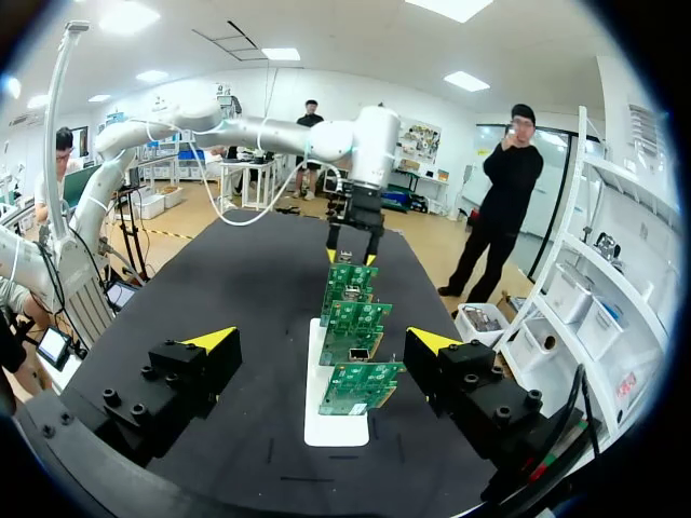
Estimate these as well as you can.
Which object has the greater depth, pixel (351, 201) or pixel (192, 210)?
pixel (192, 210)
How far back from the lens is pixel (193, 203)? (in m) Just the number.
2.92
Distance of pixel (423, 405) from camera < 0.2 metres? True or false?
false
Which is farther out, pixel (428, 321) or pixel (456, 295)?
pixel (456, 295)
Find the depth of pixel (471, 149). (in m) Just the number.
4.02
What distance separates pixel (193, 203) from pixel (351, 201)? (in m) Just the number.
3.26
